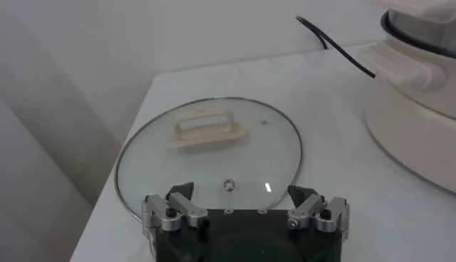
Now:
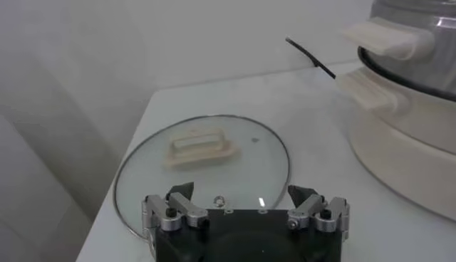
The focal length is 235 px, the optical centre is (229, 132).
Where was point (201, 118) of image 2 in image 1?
[206, 101]
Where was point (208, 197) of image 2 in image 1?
[218, 182]
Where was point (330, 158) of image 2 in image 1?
[345, 141]
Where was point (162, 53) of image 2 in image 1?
[165, 32]
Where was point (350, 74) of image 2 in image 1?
[373, 47]
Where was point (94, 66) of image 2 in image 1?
[93, 47]
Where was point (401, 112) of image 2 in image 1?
[434, 86]
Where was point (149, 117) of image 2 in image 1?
[152, 99]
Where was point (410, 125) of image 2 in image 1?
[443, 101]
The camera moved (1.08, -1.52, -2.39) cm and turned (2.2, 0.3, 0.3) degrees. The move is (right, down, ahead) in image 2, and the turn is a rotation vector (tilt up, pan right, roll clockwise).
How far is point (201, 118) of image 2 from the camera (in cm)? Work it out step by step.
In image 1: (206, 101)
Lens distortion: small
Without the rotation = (206, 101) rotated by (-2.2, -0.3, -0.3) degrees = (205, 110)
Disparity in y = 110 - 118 = -8 px, too small to triangulate
Depth ≈ 49.3 cm
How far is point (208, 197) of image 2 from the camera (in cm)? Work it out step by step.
In image 1: (218, 182)
Lens distortion: small
Without the rotation = (218, 182) rotated by (-2.2, -0.3, -0.3) degrees = (217, 192)
Disparity in x = 217 - 208 = 9 px, too small to triangulate
Depth ≈ 33.0 cm
